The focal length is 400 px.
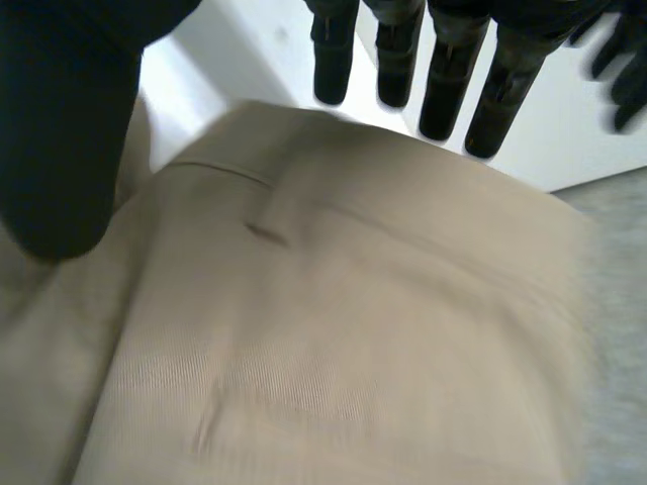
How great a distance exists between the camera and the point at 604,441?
1.688ft

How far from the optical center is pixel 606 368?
562 millimetres

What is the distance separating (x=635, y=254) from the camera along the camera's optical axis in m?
0.63

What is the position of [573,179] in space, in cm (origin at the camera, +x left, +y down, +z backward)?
(-48.1, -11.4, -74.9)

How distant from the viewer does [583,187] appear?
75.8cm

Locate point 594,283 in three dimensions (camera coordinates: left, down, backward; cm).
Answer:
(-44.5, 7.2, -63.8)

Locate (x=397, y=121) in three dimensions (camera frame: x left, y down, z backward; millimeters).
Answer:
(-134, -202, -684)

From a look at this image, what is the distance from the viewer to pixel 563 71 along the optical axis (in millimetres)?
606

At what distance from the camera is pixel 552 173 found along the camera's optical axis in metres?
0.75

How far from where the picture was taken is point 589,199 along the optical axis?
2.411ft

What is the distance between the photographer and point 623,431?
51.0 centimetres

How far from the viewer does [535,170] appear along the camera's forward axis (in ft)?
2.45
